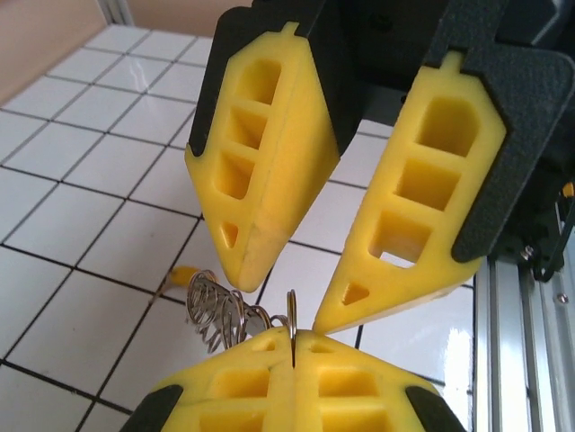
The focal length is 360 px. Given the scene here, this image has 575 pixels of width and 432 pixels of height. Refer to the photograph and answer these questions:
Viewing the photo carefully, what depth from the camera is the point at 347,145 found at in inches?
5.11

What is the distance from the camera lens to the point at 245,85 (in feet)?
0.29

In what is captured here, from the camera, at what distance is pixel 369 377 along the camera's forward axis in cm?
6.9

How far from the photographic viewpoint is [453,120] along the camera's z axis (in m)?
0.07

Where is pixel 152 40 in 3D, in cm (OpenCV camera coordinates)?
(-25.4, -33.8, 67.1)

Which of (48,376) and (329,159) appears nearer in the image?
(329,159)

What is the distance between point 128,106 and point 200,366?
562 mm

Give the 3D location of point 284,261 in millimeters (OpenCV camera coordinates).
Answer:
(-2, 45, 373)

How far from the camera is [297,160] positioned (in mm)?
96

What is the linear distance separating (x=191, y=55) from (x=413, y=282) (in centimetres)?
66.7

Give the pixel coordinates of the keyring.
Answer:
(292,317)

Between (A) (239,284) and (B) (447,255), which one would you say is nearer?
(B) (447,255)

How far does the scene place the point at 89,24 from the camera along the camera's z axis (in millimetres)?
716

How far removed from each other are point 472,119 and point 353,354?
5.3 centimetres

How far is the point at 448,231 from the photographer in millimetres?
69

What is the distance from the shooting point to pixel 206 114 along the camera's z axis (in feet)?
0.30

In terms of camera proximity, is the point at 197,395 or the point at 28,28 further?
the point at 28,28

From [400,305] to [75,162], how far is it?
509 millimetres
